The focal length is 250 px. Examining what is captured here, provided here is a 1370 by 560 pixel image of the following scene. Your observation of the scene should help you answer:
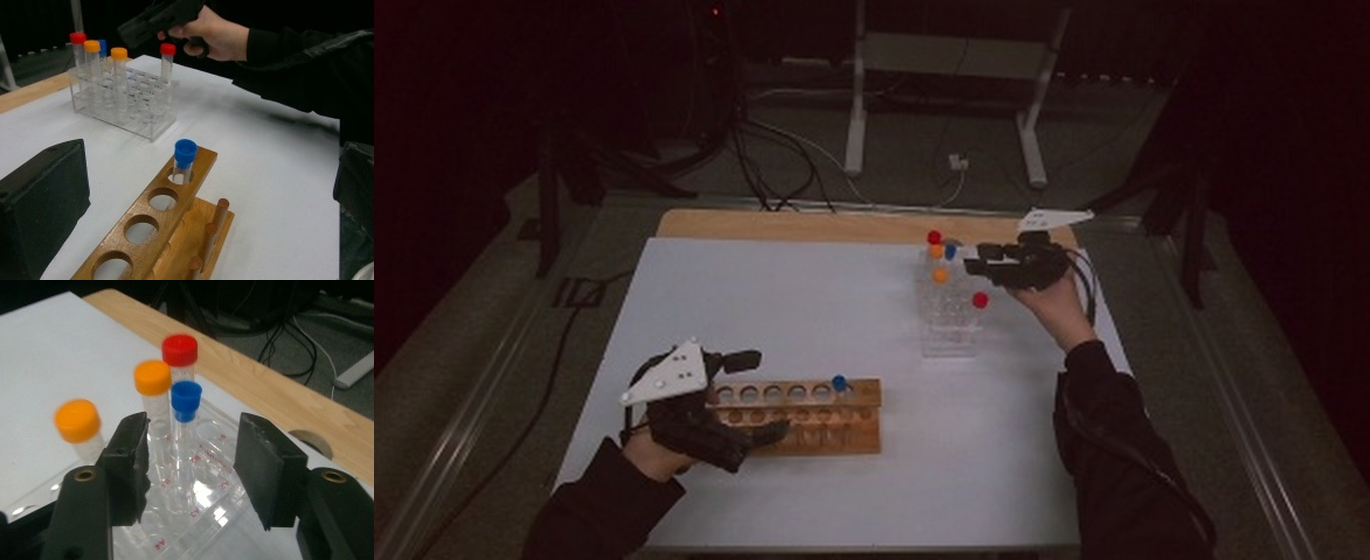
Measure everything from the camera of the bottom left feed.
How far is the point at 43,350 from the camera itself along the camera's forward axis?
1.237 ft

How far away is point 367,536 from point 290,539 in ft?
0.54

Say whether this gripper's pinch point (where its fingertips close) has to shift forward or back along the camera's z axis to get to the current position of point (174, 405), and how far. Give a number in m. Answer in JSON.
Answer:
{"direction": "forward", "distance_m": 0.023}

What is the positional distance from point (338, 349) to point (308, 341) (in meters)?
0.16

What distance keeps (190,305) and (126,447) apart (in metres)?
1.47

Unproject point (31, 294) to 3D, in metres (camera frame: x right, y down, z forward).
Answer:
(-0.588, -0.474, 0.906)

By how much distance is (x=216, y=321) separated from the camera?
153.3 centimetres

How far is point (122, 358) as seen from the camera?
35.6 cm

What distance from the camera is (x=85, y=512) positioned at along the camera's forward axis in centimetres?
5.4

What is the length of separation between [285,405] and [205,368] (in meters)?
0.12

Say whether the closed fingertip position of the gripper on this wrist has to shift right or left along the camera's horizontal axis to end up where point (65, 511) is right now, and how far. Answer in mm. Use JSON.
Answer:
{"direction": "left", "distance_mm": 27}

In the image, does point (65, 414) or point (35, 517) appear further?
point (65, 414)

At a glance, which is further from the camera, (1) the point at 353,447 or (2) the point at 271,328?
(2) the point at 271,328

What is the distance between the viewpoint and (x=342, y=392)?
1.21m

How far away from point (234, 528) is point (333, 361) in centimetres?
142.3

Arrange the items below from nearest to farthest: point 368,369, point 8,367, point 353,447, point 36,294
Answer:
point 353,447 → point 8,367 → point 36,294 → point 368,369

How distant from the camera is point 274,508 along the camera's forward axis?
78 millimetres

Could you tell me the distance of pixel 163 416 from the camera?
15.3cm

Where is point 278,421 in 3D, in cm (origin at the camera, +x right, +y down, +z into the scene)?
(10.3, 0.2, 29.7)

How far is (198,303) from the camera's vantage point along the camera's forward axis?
4.792 ft

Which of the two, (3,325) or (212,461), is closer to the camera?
(212,461)

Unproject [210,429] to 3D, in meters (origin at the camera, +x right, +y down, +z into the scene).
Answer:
(0.016, 0.007, 0.174)

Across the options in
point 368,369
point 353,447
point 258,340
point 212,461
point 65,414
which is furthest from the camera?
point 258,340

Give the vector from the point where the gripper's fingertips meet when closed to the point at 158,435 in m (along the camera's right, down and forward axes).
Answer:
(-0.019, 0.002, 0.051)

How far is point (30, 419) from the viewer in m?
0.28

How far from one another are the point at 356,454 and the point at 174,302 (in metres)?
1.42

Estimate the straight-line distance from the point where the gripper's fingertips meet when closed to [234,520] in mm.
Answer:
121
